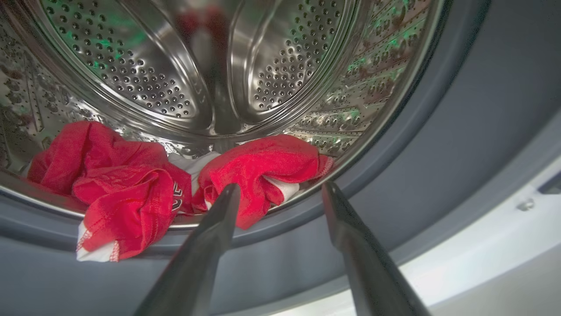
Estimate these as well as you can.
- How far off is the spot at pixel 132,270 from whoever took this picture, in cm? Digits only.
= 15.5
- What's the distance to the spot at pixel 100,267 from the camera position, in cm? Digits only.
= 14.9
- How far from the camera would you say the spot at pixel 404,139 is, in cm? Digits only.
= 11.0
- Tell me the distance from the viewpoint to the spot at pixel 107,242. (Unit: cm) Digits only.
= 15.3
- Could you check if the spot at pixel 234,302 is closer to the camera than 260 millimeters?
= yes
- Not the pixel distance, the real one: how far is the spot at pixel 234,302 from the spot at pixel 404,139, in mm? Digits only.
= 149
